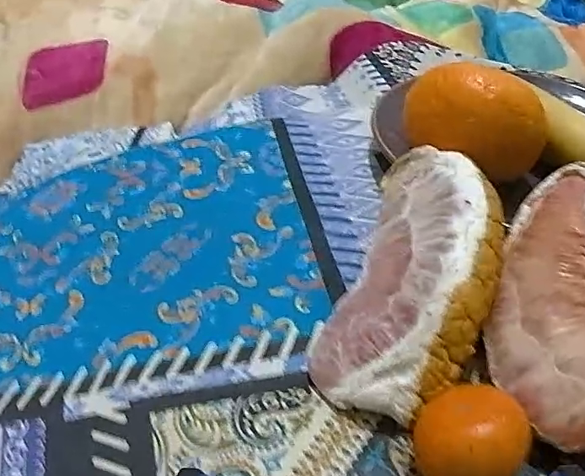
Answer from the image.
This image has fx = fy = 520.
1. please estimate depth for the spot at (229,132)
30.2 centimetres
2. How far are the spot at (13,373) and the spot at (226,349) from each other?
8.8 centimetres
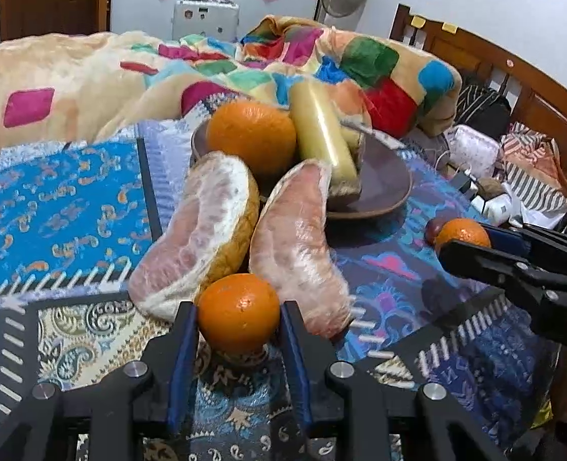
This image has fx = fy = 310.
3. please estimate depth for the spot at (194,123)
40.1 centimetres
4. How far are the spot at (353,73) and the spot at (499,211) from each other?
51.5 centimetres
